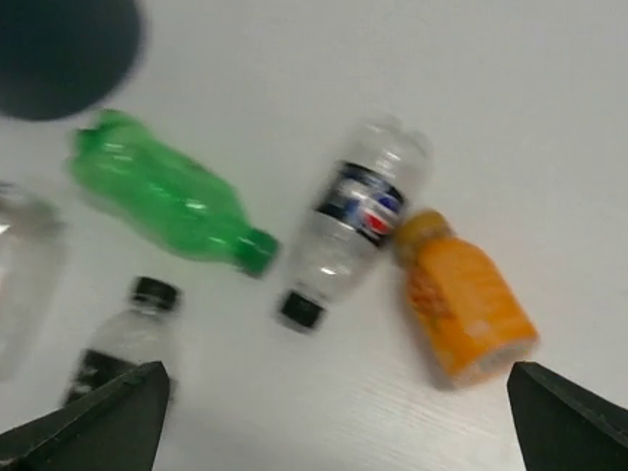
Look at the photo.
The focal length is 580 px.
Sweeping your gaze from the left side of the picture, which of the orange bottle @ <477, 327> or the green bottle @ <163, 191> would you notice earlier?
The green bottle.
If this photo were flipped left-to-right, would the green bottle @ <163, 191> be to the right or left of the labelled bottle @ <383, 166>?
Right.
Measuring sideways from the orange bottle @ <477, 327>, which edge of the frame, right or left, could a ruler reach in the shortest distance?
Right.
